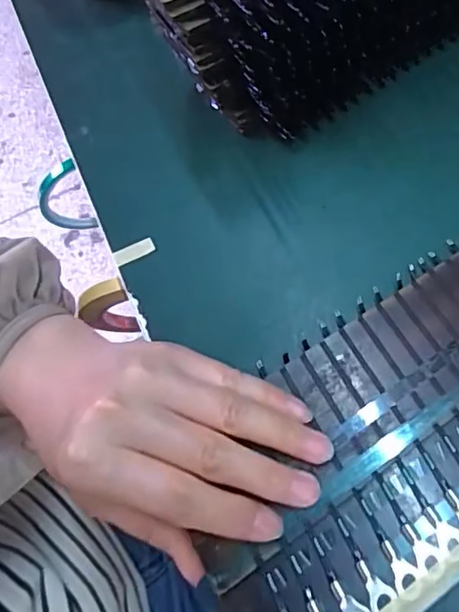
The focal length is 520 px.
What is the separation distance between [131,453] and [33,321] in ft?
0.367

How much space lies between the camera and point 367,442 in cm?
26.2

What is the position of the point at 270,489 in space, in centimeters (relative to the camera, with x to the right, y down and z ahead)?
(2.1, 7.5, 25.3)

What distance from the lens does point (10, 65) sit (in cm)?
141.6

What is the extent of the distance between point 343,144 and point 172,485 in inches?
8.57

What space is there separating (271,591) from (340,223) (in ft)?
0.590

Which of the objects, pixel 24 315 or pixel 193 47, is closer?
pixel 193 47

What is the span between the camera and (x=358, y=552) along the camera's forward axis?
0.254m

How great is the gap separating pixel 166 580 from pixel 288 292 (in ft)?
0.811

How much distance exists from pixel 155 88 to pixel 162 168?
0.071 metres

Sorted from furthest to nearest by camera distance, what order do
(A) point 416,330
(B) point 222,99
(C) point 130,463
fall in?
(B) point 222,99 > (A) point 416,330 > (C) point 130,463

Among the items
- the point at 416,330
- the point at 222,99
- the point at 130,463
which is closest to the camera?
the point at 130,463

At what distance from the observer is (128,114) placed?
36.8 cm

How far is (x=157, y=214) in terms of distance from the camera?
336 mm

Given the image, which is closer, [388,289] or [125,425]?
[125,425]

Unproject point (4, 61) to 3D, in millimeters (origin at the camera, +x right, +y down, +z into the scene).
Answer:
(-609, -668, 1419)

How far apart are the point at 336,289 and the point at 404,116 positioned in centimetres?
13.6

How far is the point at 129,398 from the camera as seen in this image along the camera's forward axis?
254mm

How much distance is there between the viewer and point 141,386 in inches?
10.11

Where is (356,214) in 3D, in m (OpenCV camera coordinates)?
(0.078, -0.056, 0.308)

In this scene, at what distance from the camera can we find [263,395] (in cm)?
26.6

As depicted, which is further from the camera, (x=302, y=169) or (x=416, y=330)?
(x=302, y=169)

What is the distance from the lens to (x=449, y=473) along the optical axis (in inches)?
9.96
